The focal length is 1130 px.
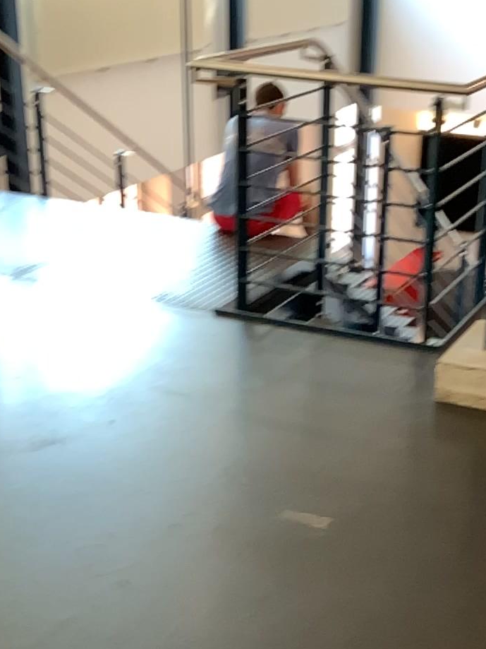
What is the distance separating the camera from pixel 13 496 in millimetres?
3229

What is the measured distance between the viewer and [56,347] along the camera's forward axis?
436cm

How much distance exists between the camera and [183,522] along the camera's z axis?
3087 mm

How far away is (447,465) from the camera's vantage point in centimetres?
343

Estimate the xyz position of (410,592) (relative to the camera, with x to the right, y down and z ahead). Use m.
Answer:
(0.42, 0.67, 2.76)

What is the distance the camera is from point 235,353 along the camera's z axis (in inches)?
169

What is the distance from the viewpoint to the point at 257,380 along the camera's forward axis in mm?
4063

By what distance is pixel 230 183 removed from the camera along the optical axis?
469 centimetres

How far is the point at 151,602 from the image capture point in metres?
2.72

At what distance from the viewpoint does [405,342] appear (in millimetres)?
4392
